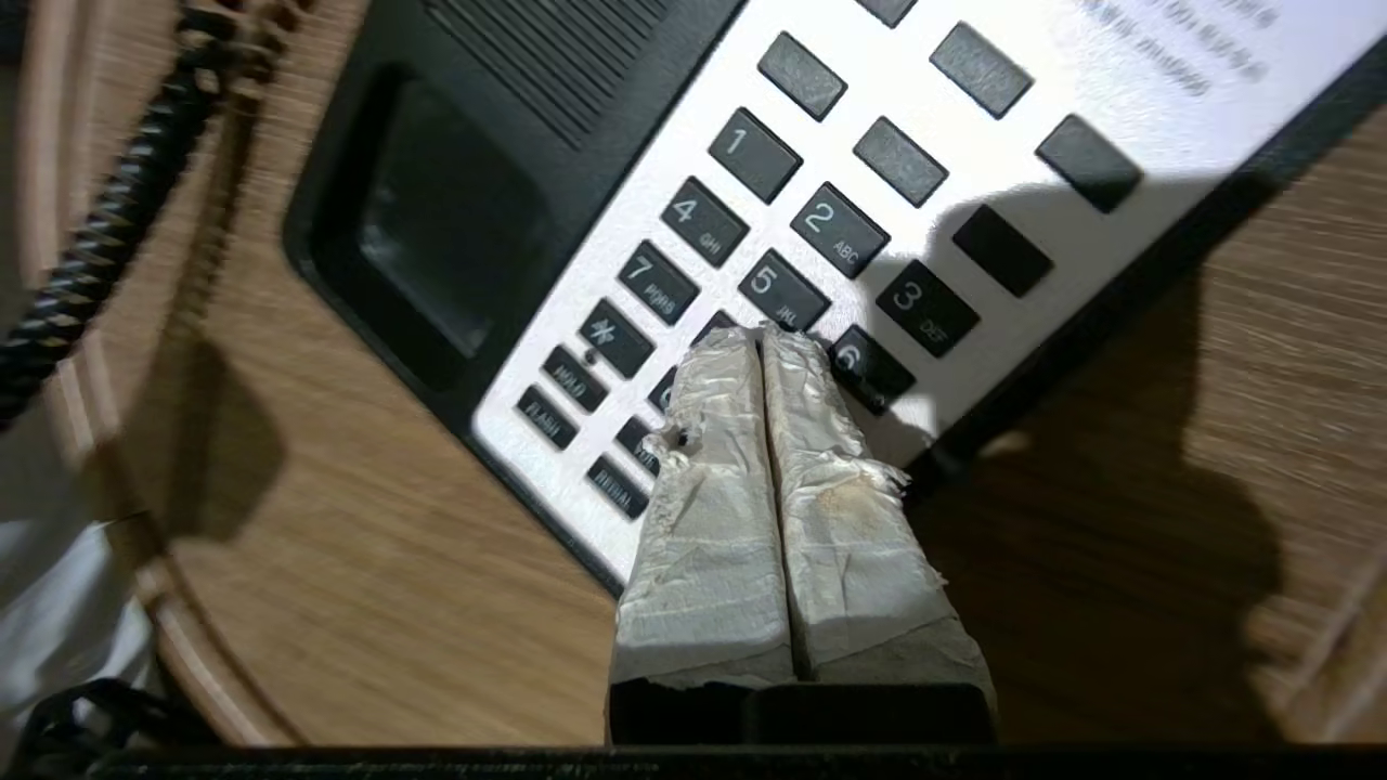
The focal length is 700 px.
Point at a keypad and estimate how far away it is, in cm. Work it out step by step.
Position in the image: (835, 229)
Edge pixels: (807, 203), (871, 259)
Span in pixels = √((871 - 807)² + (259 - 203)²) = 85 px
Physical span ≈ 1.4 cm
Distance from the camera = focal length × physical span / span in pixels = 700 × 1.4 / 85 = 11.5 cm
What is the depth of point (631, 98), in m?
0.125
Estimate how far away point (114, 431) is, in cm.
23.8
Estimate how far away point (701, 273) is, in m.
0.128
